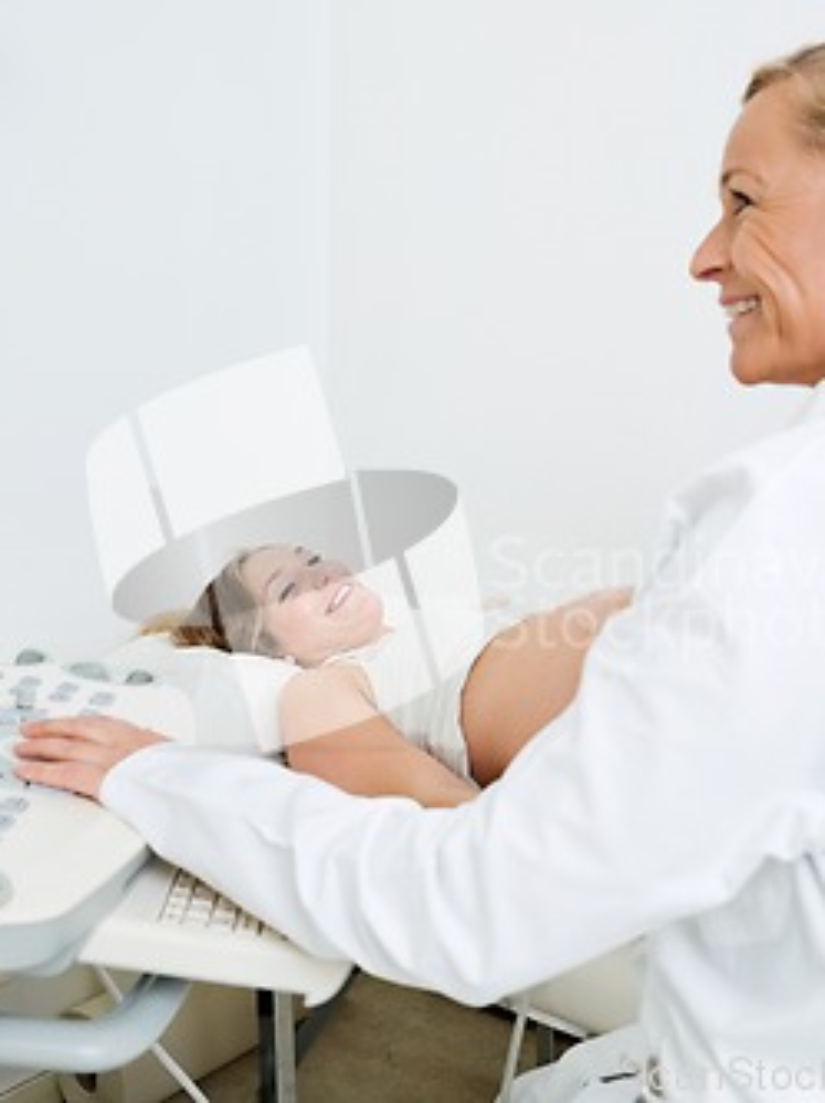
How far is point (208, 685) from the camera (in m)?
1.266
